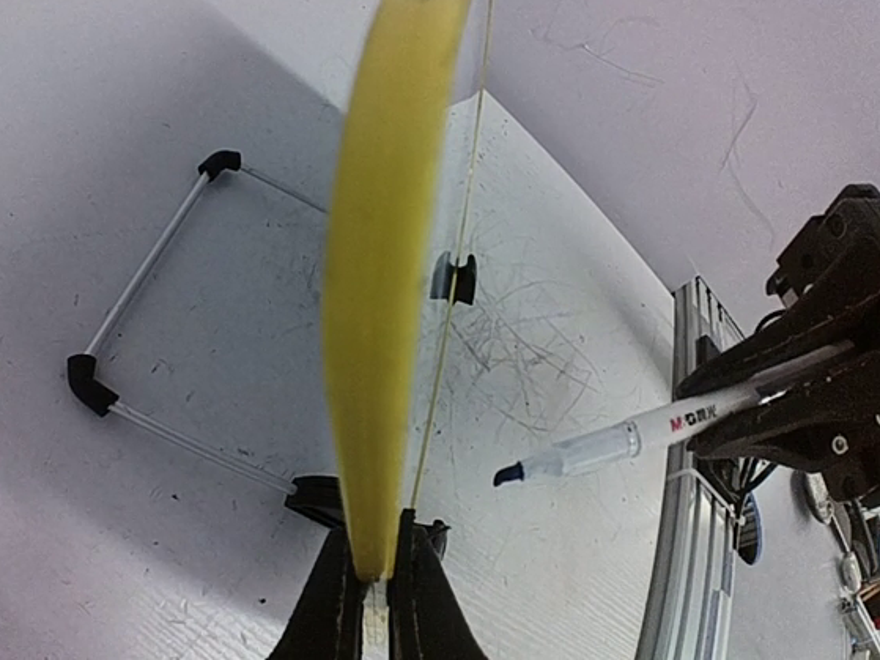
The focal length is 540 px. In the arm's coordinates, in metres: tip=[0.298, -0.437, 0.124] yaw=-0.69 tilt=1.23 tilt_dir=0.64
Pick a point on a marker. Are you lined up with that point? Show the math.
Marker: pixel (669, 424)
Where the gripper would land if lowered straight down: (205, 587)
Offset right in the image ≈ 0.062 m
Offset up in the image ≈ 0.025 m
Image right, in the arm's axes = (cos(yaw), sin(yaw)) = (cos(-0.69), sin(-0.69)) = (0.771, -0.637)
Image up, in the arm's axes = (-sin(yaw), cos(yaw)) = (0.637, 0.771)
Move = offset right × image right + offset up × image up = 0.062 × (0.771, -0.637) + 0.025 × (0.637, 0.771) = (0.064, -0.020) m
Goal = tip + move = (0.298, -0.437) + (0.064, -0.020) = (0.362, -0.457) m
Length of the move = √(0.064² + (-0.020)²) = 0.067 m
Lined up (within 0.02 m)? 0.067 ≥ 0.02, so no
